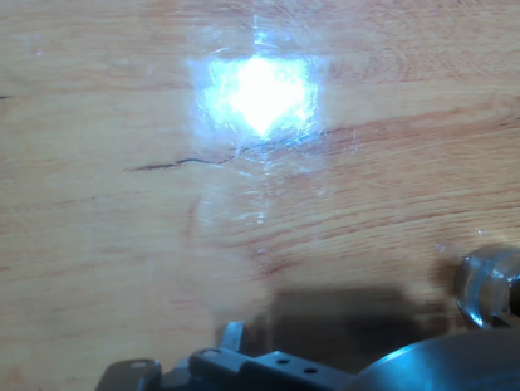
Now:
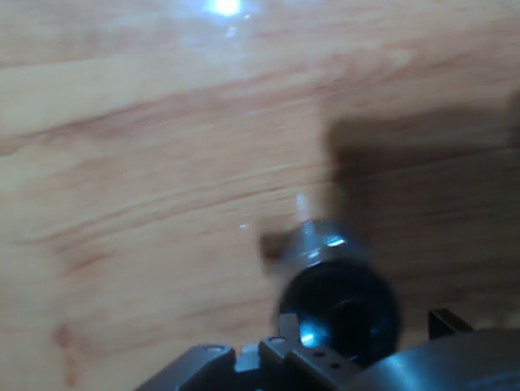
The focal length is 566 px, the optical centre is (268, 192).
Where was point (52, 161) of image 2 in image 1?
[259, 172]
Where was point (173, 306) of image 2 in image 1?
[352, 319]
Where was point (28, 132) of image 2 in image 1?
[242, 145]
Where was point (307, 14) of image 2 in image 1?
[495, 62]
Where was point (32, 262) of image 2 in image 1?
[225, 265]
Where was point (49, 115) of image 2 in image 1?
[263, 131]
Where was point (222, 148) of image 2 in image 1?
[412, 171]
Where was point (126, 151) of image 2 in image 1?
[326, 167]
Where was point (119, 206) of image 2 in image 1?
[313, 218]
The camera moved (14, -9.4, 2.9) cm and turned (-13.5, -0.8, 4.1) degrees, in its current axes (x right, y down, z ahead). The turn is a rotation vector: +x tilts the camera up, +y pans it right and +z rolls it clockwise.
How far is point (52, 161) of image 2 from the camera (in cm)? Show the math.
Match in image 1: (259, 172)
Lens distortion: small
With the camera's turn undone = (259, 172) rotated by (13.5, 0.8, -4.1) degrees = (260, 35)
Parallax in x = 260 − 52 = 208 px
Pixels from centre = 260 − 268 = -8 px
Depth = (focal length × move right − pixels from centre × move ahead) ÷ parallax = (566 × 14 − (-8) × 2.9) ÷ 208 = (7924 − (-23.2)) ÷ 208 = 7947.2 ÷ 208 = 38.2 cm
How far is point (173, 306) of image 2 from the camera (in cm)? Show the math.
Match in image 1: (352, 319)
Lens distortion: small
With the camera's turn undone = (352, 319) rotated by (13.5, 0.8, -4.1) degrees = (362, 177)
Parallax in x = 362 − 173 = 189 px
Pixels from centre = 362 − 268 = 94 px
Depth = (focal length × move right − pixels from centre × move ahead) ÷ parallax = (566 × 14 − 94 × 2.9) ÷ 189 = (7924 − 272.6) ÷ 189 = 7651.4 ÷ 189 = 40.5 cm
